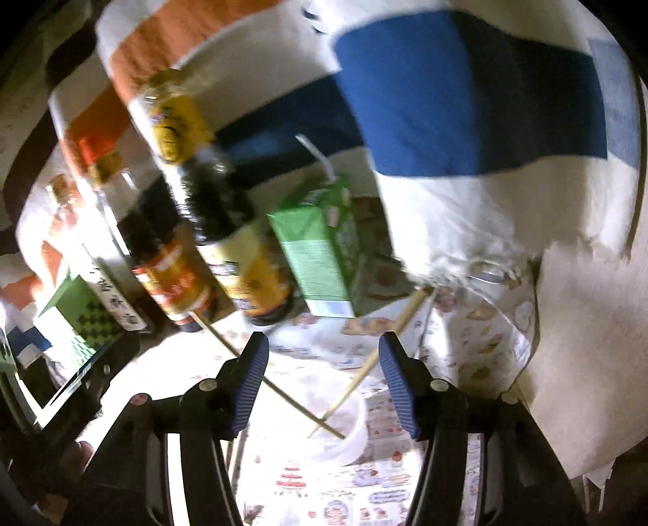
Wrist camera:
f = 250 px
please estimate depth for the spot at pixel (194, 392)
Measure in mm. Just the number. 70
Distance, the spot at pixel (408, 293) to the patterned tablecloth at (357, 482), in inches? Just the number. 8.6
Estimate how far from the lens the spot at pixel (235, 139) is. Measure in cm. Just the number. 18.1
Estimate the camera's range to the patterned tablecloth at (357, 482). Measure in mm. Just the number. 203
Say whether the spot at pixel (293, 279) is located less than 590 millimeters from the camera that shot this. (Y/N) Y.
